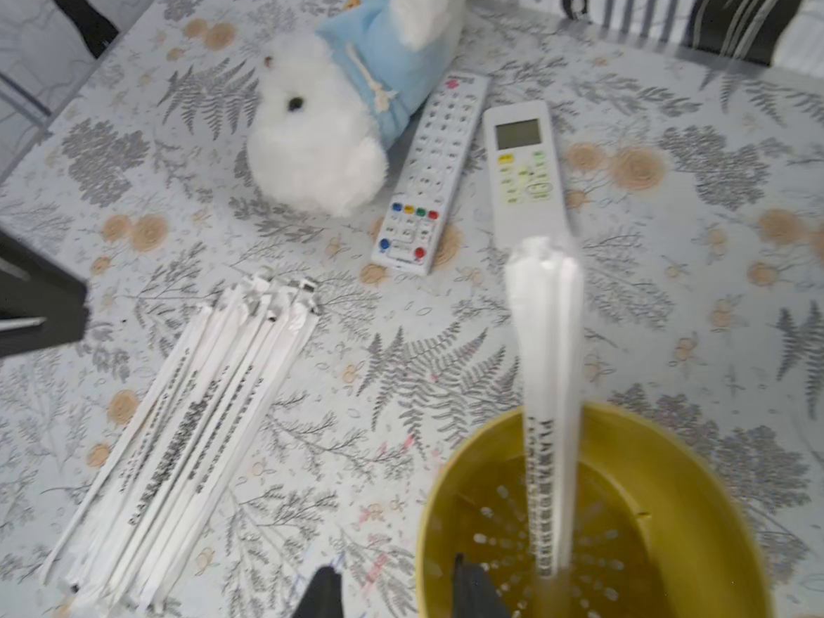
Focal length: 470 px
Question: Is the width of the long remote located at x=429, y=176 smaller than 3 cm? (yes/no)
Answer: No.

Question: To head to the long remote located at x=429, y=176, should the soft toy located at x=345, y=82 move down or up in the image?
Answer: Down.

